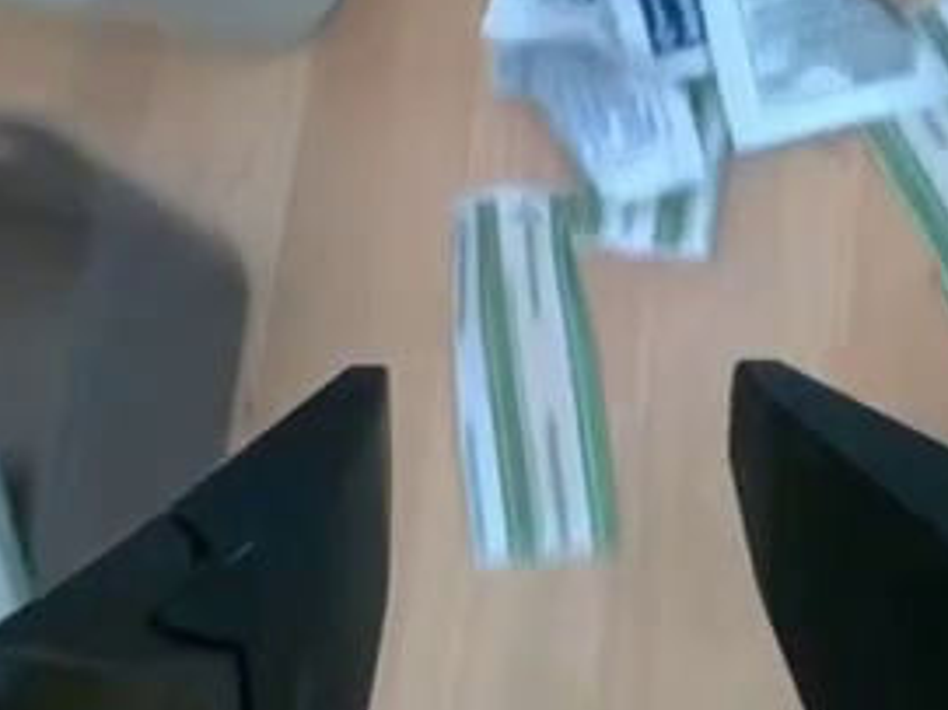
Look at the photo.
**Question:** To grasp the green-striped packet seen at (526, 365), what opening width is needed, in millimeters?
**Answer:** 33

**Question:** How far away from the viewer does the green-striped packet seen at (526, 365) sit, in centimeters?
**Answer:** 26.8

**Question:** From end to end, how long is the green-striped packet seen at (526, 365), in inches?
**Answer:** 3.4

